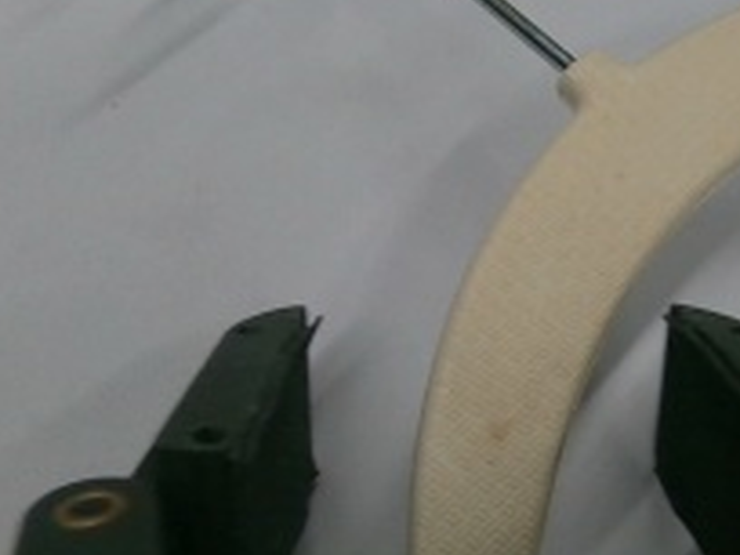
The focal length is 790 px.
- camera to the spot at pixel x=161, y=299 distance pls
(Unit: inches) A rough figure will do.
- Its depth is about 5 inches.
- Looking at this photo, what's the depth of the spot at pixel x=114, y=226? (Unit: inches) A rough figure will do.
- Approximately 5 inches.
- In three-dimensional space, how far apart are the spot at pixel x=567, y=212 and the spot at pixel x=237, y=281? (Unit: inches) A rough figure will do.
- Close to 2 inches.
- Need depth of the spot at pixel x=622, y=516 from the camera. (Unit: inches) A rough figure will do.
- Looks like 4 inches.
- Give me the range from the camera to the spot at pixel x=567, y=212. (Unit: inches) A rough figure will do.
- Roughly 3 inches.
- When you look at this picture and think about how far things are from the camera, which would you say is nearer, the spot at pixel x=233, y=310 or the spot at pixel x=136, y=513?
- I'd say the spot at pixel x=136, y=513.
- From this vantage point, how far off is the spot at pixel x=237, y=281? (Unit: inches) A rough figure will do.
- That's 5 inches.
